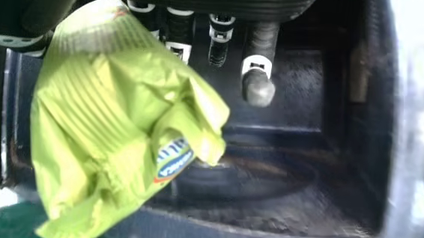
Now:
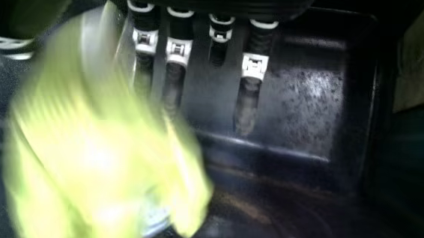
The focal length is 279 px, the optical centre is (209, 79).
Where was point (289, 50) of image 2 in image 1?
[283, 59]
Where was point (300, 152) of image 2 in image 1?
[301, 127]
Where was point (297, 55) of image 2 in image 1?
[289, 61]
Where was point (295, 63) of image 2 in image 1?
[289, 67]
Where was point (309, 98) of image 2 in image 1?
[302, 90]
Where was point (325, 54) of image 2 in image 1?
[308, 58]
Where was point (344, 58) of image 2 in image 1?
[323, 60]
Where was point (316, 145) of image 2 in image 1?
[311, 121]
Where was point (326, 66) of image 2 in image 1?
[311, 67]
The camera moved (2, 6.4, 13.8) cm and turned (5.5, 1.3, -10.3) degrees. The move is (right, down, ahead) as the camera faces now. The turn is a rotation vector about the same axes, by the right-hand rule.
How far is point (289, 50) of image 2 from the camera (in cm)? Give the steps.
Match in image 1: (283, 59)
Lens distortion: small
Corrected for the turn = (283, 59) rotated by (-5.5, -1.3, 10.3) degrees = (276, 99)
Disparity in y = 99 - 50 = 49 px
Pixels from centre = 99 - 79 = 20 px
Depth = (focal length · move down - pixels from centre · move ahead) / disparity = (279 · 6.4 - 20 · 13.8) / 49 = (1785.6 - 276) / 49 = 1509.6 / 49 = 30.8 cm
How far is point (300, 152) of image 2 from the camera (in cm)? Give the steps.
Match in image 1: (301, 127)
Lens distortion: small
Corrected for the turn = (301, 127) rotated by (-5.5, -1.3, 10.3) degrees = (284, 170)
Disparity in y = 170 - 152 = 18 px
Pixels from centre = 170 - 79 = 91 px
Depth = (focal length · move down - pixels from centre · move ahead) / disparity = (279 · 6.4 - 91 · 13.8) / 18 = (1785.6 - 1255.8) / 18 = 529.8 / 18 = 29.4 cm
